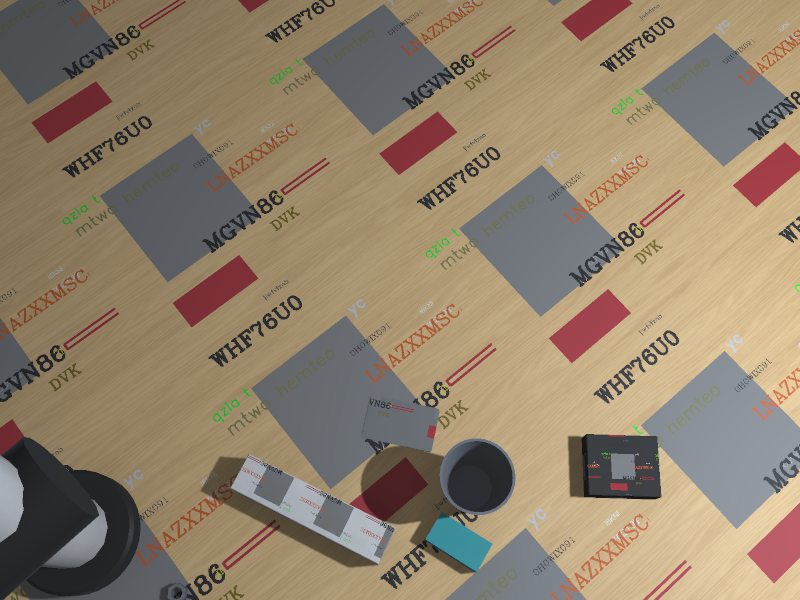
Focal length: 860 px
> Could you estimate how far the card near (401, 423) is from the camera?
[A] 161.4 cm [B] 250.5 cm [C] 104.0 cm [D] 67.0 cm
C
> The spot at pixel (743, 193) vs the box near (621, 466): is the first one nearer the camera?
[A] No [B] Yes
A
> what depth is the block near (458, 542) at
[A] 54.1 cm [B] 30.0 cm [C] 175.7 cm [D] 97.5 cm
D
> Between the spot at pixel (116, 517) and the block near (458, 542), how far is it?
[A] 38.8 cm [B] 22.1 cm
A
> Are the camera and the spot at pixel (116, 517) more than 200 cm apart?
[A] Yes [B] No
B
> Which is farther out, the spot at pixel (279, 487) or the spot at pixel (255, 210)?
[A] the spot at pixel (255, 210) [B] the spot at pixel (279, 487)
A
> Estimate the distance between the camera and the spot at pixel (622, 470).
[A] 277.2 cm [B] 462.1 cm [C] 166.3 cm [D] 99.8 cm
D
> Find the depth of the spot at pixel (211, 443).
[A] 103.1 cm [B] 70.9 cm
A
